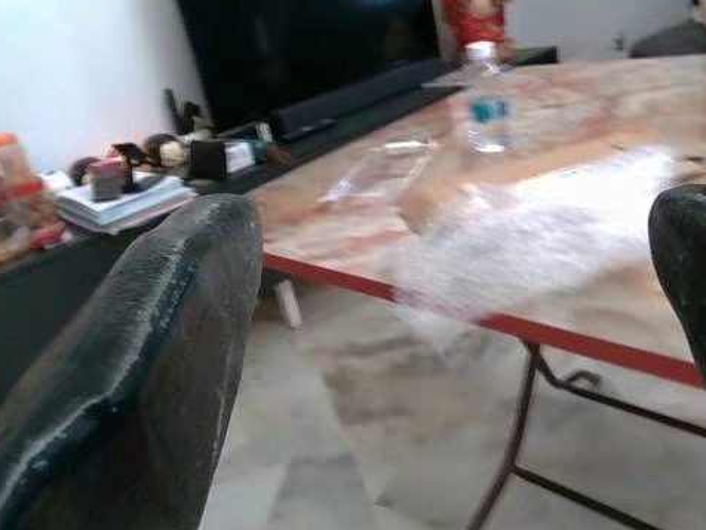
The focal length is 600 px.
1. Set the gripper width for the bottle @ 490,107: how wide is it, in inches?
1.8 inches
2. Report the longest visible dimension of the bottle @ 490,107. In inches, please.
5.3 inches
